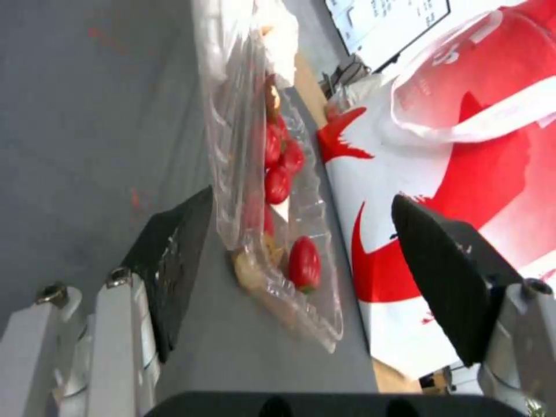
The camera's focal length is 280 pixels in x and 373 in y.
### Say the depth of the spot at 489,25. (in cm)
It's 30.5 centimeters away.

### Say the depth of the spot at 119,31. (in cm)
It's 14.0 centimeters away.

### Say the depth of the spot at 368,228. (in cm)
It's 35.1 centimeters away.

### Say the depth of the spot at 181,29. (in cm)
It's 19.4 centimeters away.

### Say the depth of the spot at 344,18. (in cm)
It's 274.4 centimeters away.

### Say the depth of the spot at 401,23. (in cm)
It's 283.3 centimeters away.

